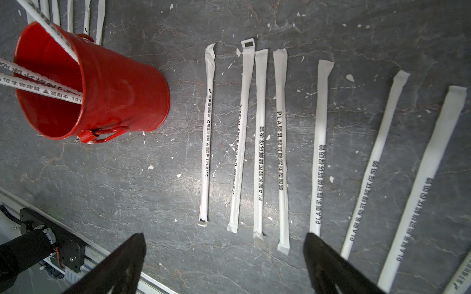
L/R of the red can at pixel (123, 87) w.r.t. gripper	left
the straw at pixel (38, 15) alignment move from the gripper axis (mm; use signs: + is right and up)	[-123, 112]
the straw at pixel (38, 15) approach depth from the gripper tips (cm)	6.7
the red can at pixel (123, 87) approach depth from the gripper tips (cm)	11.3
